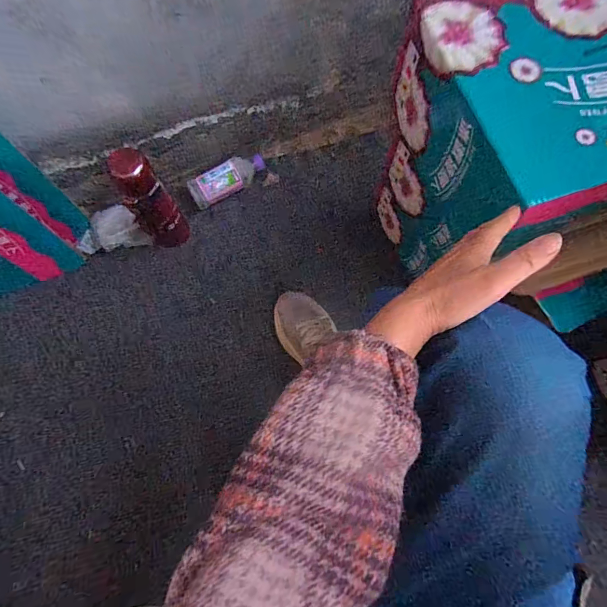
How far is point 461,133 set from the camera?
38.5 cm

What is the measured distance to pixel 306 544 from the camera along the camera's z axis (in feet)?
0.641

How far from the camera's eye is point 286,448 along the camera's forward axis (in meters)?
0.218

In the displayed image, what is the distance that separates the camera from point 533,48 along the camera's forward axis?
37.7 cm

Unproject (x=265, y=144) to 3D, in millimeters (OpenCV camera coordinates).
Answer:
(-77, -324, 775)

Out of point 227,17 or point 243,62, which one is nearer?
point 227,17

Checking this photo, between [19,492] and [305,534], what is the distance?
726 millimetres

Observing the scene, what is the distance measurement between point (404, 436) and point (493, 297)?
116 millimetres

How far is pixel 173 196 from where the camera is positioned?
743 mm

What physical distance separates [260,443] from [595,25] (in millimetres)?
505

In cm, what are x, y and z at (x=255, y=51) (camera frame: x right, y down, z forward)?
(-8.0, -42.3, 63.8)

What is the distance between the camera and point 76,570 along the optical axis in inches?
27.05

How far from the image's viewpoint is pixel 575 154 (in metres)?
0.343

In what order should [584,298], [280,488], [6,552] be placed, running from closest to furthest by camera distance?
1. [280,488]
2. [584,298]
3. [6,552]

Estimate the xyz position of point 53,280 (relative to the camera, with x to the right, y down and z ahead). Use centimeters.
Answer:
(-49.9, -4.7, 75.9)

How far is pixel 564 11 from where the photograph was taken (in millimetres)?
390

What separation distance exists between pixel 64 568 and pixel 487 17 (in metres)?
1.027

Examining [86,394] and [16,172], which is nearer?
[16,172]

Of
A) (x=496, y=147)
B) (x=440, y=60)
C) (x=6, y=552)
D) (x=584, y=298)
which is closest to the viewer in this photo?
(x=496, y=147)

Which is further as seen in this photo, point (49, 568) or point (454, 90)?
point (49, 568)

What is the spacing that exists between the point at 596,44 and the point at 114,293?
81.7 cm

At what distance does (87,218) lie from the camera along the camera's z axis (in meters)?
0.740

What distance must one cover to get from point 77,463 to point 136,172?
0.549m
